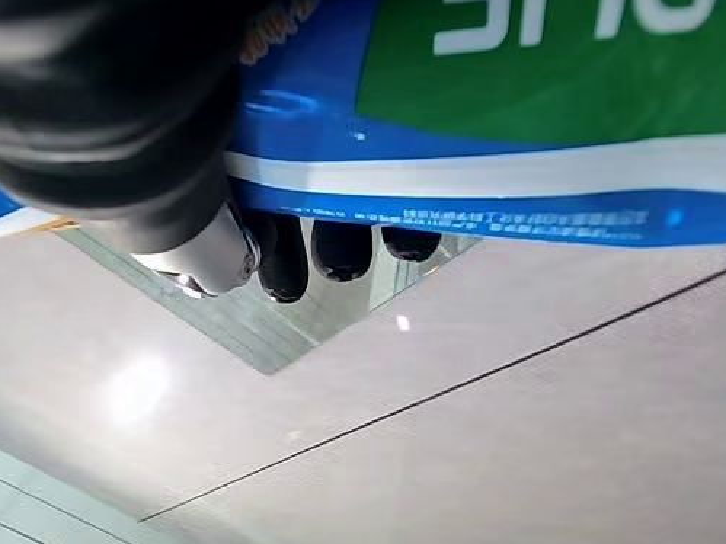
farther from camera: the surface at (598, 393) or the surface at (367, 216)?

surface at (598, 393)

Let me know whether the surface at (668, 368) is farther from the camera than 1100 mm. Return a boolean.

false

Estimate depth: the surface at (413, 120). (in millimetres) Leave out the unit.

70

